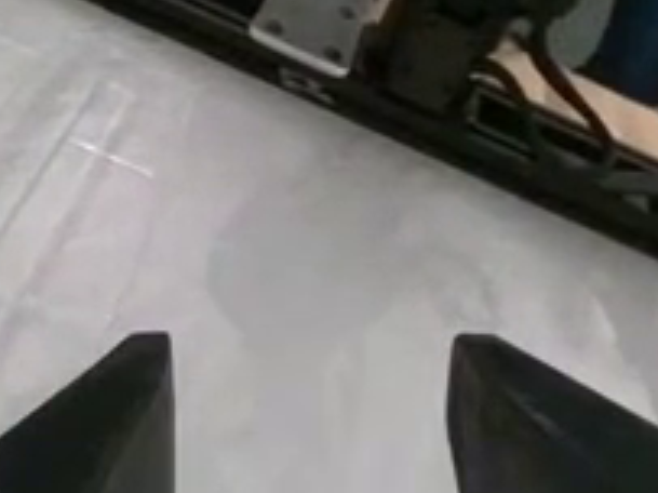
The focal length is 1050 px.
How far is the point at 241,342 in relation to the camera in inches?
13.85

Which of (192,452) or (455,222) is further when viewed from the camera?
(455,222)

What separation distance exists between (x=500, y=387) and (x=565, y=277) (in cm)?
38.9

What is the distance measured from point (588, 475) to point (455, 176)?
42.8 centimetres

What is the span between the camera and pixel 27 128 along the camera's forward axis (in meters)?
0.391

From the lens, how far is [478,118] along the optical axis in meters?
0.525

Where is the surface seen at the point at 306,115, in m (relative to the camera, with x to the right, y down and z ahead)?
(-0.012, -0.061, 0.487)

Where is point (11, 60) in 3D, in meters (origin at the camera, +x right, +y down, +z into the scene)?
(-0.132, -0.077, 0.421)

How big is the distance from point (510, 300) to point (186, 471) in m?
0.185

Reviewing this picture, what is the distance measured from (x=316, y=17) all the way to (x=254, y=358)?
0.754 feet

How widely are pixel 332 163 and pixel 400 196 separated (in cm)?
3.3

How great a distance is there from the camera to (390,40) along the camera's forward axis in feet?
1.628

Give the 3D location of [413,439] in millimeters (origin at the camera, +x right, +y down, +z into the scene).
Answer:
(26, 63, 351)

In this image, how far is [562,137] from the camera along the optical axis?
1.783 ft

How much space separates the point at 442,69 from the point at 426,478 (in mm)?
221

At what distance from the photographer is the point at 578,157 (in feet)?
1.763

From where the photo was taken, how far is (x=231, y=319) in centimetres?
35.8

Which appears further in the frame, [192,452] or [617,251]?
[617,251]

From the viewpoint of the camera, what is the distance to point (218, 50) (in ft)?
1.614

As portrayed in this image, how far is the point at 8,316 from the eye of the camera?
1.034 ft
